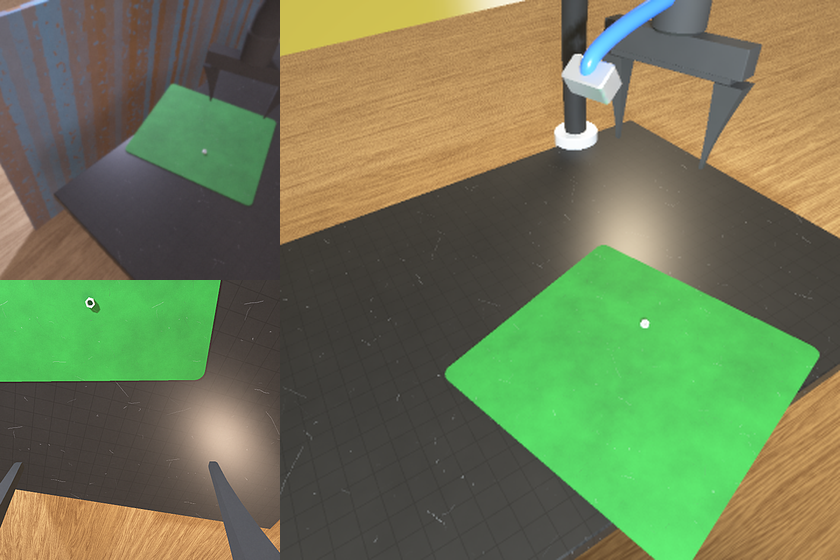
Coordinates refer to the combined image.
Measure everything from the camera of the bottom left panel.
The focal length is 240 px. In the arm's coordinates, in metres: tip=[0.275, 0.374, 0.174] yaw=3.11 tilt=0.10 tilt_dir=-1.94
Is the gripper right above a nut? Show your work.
Nut: pixel (87, 303)
Where the gripper would land: (120, 346)
Error right in the picture ≈ -0.037 m
Error up in the picture ≈ 0.050 m
Picture right, in the arm's axes = (cos(yaw), sin(yaw)) = (cos(3.11), sin(3.11)) = (-1.000, 0.032)
Picture up, in the arm's axes = (-sin(yaw), cos(yaw)) = (-0.032, -1.000)
Move = error right * picture right + error up * picture up = -0.037 * (-1.000, 0.032) + 0.050 * (-0.032, -1.000) = (0.035, -0.051) m
Target = tip + move = (0.275, 0.374) + (0.035, -0.051) = (0.310, 0.323) m
Length of the move = sqrt(0.035^2 + (-0.051)^2) = 0.062 m
Lined up (within 0.02 m)? 0.062 >= 0.02, so no
